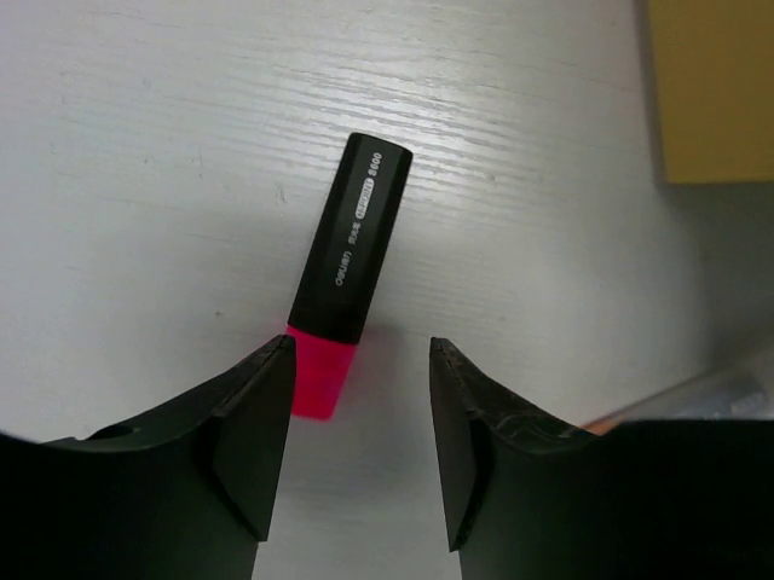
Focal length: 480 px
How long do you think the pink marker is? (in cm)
~11 centimeters
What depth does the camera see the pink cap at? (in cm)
~17 centimeters
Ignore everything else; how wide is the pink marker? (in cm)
~3 centimeters
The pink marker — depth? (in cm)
~17 centimeters
